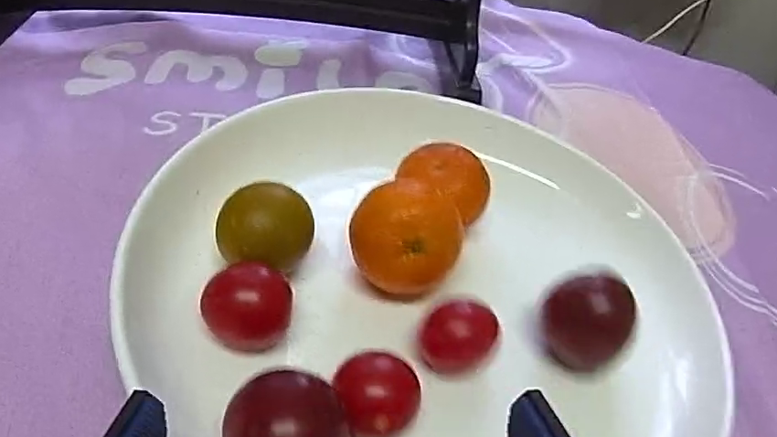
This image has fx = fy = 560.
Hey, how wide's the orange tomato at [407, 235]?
Probably around 4.3 cm.
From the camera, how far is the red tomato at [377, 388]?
About 17.4 cm from the camera.
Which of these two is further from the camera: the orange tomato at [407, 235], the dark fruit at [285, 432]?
The orange tomato is farther.
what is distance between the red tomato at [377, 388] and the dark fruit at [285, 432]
3.8 cm or so.
